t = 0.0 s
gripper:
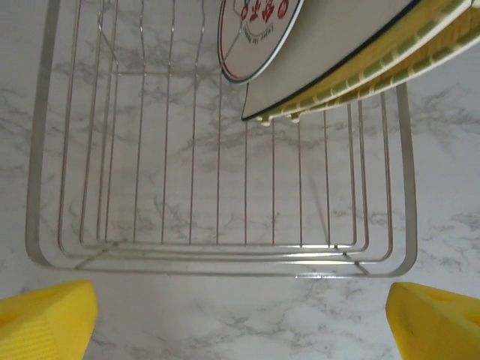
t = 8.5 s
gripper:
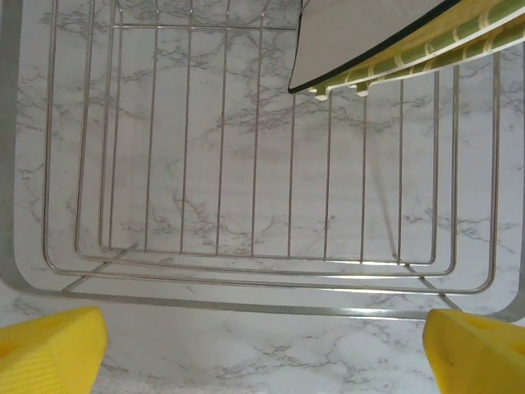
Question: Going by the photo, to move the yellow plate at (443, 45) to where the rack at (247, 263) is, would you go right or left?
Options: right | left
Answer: left

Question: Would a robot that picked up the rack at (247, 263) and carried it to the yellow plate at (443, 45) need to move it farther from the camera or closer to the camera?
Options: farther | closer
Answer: closer

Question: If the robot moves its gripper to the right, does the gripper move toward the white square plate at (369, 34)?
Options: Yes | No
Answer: Yes

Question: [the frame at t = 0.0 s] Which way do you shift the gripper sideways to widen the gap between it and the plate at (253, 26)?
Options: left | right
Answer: left

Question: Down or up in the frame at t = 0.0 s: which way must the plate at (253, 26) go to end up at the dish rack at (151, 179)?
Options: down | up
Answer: down

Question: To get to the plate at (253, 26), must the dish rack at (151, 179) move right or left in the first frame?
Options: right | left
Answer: right

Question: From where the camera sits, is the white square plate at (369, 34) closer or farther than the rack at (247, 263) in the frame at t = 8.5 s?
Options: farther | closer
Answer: closer

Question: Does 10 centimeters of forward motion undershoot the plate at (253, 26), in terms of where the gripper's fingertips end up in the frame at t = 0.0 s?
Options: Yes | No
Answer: Yes

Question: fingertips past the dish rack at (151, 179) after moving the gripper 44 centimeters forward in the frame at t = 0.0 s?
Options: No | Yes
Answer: Yes

